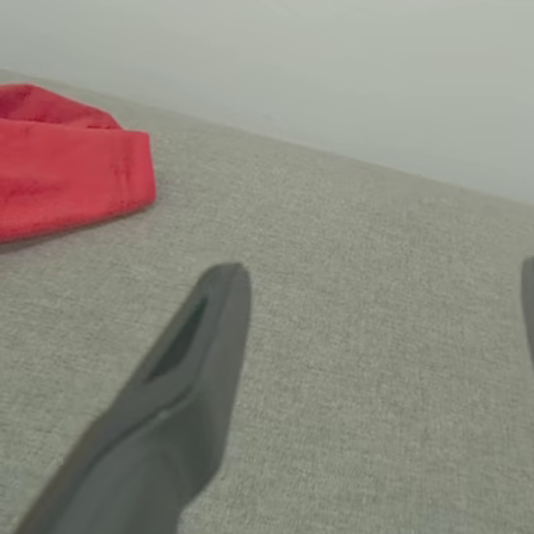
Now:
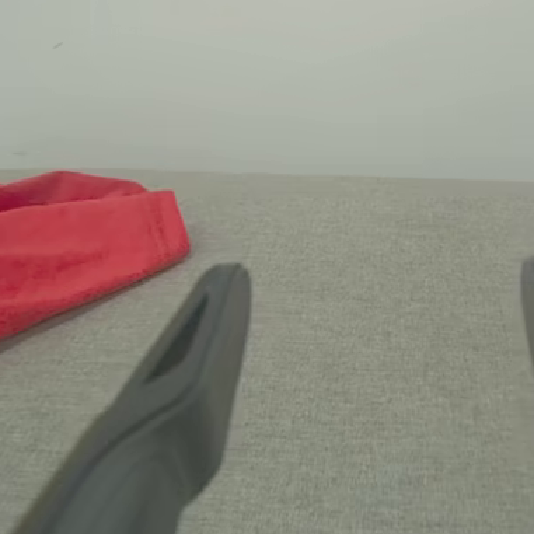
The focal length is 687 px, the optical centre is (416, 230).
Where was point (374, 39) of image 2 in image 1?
[378, 17]
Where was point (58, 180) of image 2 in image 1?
[25, 94]
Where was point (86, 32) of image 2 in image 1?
out of view
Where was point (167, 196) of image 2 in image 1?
[141, 139]
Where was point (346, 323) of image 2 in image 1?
[306, 314]
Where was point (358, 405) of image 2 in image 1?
[306, 406]
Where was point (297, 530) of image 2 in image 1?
[226, 531]
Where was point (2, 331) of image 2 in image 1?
out of view
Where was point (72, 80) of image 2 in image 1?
out of view
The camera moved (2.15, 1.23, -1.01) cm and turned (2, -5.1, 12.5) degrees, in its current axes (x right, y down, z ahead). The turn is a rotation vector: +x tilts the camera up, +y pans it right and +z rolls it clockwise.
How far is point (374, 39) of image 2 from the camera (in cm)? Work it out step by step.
In image 1: (378, 17)
Lens distortion: small
Corrected for the turn = (378, 17) rotated by (-2, 5.1, -12.5) degrees = (397, 50)
Parallax in x = 397 - 374 = 23 px
Pixels from centre = 397 - 416 = -19 px
Depth = (focal length × move right - pixels from centre × move ahead) / parallax = (687 × 2.15 - (-19) × (-1.01)) / 23 = (1477.05 - 19.19) / 23 = 1457.86 / 23 = 63.4 cm
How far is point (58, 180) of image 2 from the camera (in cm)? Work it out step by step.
In image 1: (25, 94)
Lens distortion: small
Corrected for the turn = (25, 94) rotated by (-2, 5.1, -12.5) degrees = (87, 201)
Parallax in x = 87 - 58 = 29 px
Pixels from centre = 87 - 416 = -329 px
Depth = (focal length × move right - pixels from centre × move ahead) / parallax = (687 × 2.15 - (-329) × (-1.01)) / 29 = (1477.05 - 332.29) / 29 = 1144.76 / 29 = 39.5 cm
